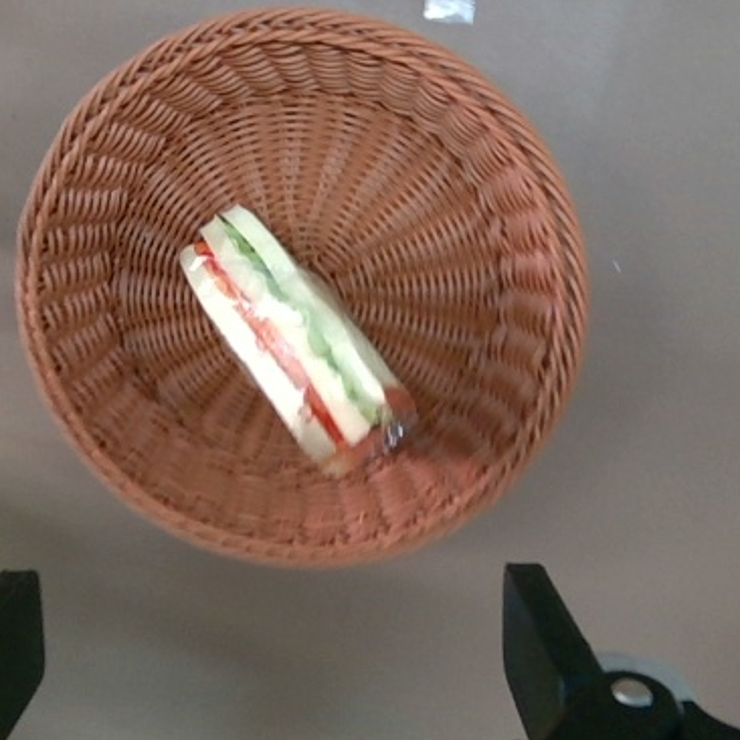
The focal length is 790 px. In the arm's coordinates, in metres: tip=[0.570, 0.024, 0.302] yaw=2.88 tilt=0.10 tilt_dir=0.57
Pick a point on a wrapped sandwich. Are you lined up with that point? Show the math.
Wrapped sandwich: at (290, 342)
Where the gripper would land: (334, 263)
Error right in the image ≈ -0.018 m
Error up in the image ≈ -0.023 m
Image right, in the arm's axes = (cos(yaw), sin(yaw)) = (cos(2.88), sin(2.88)) = (-0.966, 0.259)
Image up, in the arm's axes = (-sin(yaw), cos(yaw)) = (-0.259, -0.966)
Move = error right · image right + error up · image up = -0.018 · (-0.966, 0.259) + (-0.023) · (-0.259, -0.966) = (0.023, 0.018) m
New position = tip + move = (0.570, 0.024) + (0.023, 0.018) = (0.593, 0.042) m
Length of the move = √(0.023² + 0.018²) = 0.029 m
Lined up (within 0.02 m)? 0.029 ≥ 0.02, so no
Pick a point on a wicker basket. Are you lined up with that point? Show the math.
Wicker basket: at (108, 180)
Where the gripper would land: (334, 263)
Error right in the image ≈ -0.121 m
Error up in the image ≈ 0.048 m
Image right, in the arm's axes = (cos(yaw), sin(yaw)) = (cos(2.88), sin(2.88)) = (-0.966, 0.259)
Image up, in the arm's axes = (-sin(yaw), cos(yaw)) = (-0.259, -0.966)
Move = error right · image right + error up · image up = -0.121 · (-0.966, 0.259) + 0.048 · (-0.259, -0.966) = (0.104, -0.078) m
New position = tip + move = (0.570, 0.024) + (0.104, -0.078) = (0.674, -0.054) m
Length of the move = √(0.104² + (-0.078)²) = 0.130 m
Lined up (within 0.02 m)? 0.130 ≥ 0.02, so no
